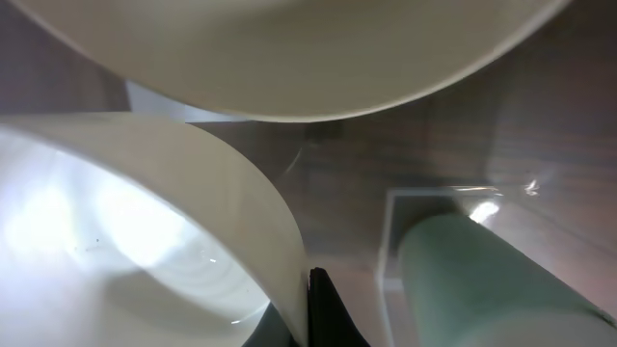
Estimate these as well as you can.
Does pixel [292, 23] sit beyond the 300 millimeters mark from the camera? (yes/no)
No.
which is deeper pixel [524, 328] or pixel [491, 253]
Pixel [491, 253], by depth.
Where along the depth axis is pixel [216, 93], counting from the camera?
105 millimeters, roughly.
